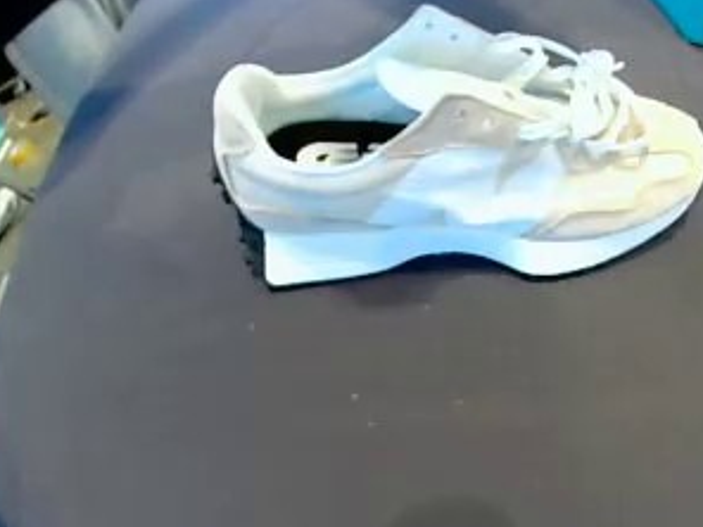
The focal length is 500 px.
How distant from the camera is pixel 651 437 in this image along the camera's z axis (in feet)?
0.70

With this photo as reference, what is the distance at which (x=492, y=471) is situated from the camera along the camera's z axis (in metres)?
0.22

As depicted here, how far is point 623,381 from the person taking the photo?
0.23 m

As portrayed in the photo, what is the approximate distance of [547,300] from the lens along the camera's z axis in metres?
0.27

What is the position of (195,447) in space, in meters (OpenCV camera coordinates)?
(-0.090, 0.099, 0.259)

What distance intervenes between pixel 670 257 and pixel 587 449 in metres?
0.14

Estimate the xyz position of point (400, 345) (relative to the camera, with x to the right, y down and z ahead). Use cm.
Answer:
(2.6, 4.4, 26.8)

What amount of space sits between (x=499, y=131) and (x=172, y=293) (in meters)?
0.23

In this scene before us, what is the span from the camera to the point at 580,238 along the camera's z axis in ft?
0.84

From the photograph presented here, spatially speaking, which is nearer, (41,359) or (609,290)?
(609,290)

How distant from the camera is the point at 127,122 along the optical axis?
1.470ft

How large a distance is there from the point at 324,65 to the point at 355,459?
334 millimetres

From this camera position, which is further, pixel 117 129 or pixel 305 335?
pixel 117 129

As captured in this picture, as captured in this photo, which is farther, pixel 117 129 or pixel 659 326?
pixel 117 129

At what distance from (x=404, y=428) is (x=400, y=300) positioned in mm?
74

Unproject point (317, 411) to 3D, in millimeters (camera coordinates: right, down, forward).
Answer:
(-19, 78, 256)

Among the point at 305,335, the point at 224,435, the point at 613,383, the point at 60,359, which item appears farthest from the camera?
the point at 60,359

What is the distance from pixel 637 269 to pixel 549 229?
0.07 meters

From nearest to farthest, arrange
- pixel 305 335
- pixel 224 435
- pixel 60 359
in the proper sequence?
pixel 224 435
pixel 305 335
pixel 60 359

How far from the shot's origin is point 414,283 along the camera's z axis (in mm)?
287

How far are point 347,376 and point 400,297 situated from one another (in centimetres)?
5.4

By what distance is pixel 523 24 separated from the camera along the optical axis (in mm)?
418

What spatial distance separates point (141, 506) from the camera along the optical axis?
24.6 cm
